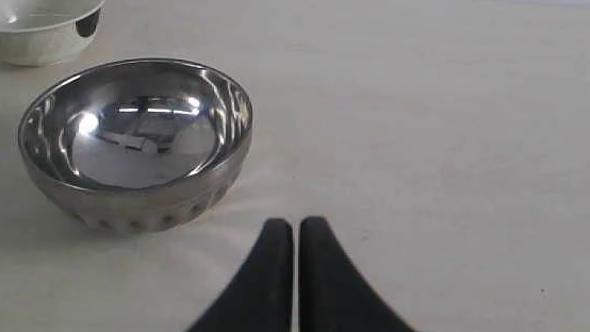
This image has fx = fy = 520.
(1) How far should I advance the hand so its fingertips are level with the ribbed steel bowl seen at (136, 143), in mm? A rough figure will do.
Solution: 261
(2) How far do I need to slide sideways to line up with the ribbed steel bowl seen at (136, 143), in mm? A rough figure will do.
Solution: left: 118
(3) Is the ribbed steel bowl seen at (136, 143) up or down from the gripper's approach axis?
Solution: down
